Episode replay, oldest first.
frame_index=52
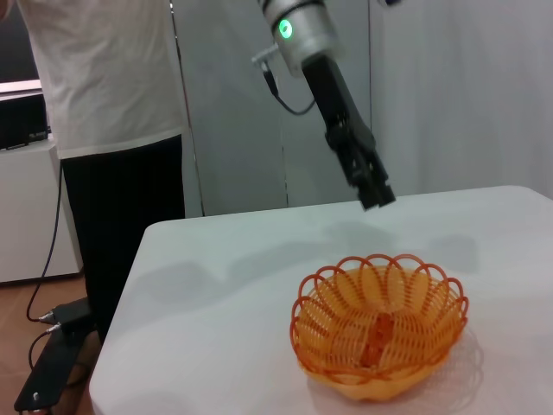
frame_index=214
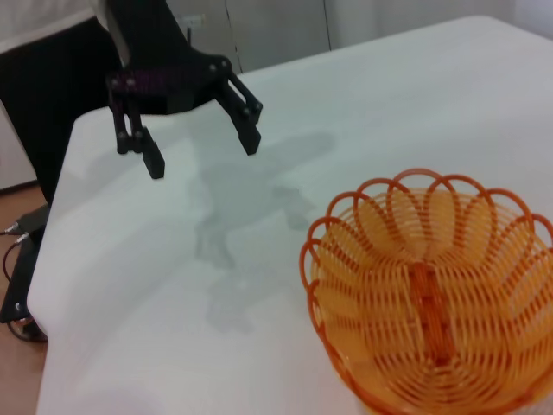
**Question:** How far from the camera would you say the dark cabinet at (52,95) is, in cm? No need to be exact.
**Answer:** 117

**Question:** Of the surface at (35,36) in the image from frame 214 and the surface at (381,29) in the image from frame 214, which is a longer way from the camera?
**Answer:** surface at (381,29) in the image from frame 214

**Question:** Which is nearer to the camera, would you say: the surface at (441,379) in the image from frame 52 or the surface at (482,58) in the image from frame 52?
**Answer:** surface at (441,379) in the image from frame 52

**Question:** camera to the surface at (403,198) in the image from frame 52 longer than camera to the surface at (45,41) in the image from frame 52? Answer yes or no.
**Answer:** No

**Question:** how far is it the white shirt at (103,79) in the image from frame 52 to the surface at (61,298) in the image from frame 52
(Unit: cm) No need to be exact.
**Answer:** 126

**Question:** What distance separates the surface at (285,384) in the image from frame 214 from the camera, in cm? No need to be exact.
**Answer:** 30

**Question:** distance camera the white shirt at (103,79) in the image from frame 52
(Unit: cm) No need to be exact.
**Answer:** 107

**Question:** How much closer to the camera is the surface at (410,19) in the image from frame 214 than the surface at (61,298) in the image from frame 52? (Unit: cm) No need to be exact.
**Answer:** 82

